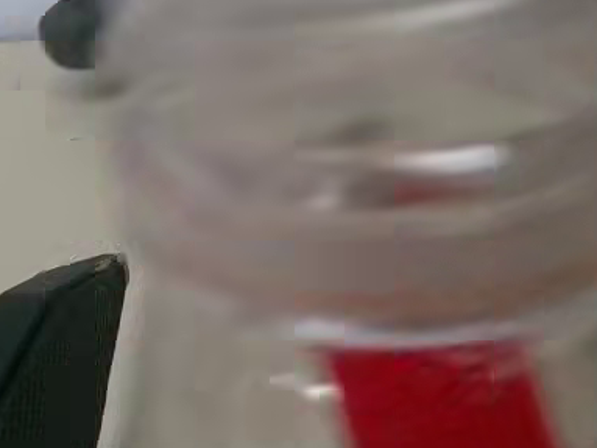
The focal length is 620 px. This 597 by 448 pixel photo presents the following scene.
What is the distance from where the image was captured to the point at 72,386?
0.078 m

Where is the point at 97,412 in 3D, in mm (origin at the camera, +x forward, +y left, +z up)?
(86, 28, -27)

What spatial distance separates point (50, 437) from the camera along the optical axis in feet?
0.233

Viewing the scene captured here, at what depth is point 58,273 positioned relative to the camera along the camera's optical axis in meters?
0.084

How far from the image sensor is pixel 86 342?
8.4 centimetres

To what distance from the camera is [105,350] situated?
0.091 metres

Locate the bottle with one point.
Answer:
(420, 309)

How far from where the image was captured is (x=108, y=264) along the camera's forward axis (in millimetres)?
97

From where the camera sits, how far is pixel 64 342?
0.077 m

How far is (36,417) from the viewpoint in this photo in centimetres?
6.9
